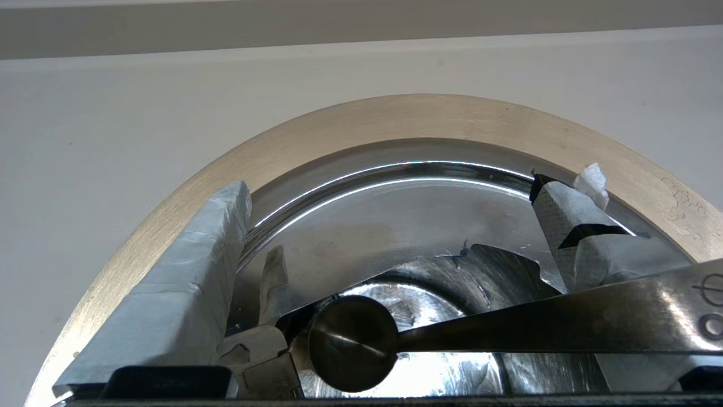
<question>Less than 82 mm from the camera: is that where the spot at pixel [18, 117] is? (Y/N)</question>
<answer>N</answer>
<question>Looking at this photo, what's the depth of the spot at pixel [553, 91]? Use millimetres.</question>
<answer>The camera is 192 mm from the spot at pixel [553, 91].</answer>
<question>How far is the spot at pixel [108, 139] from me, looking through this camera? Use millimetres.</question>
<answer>Maybe 179 mm.</answer>
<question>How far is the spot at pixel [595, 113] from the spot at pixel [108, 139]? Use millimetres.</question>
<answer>About 248 mm, straight-line.</answer>
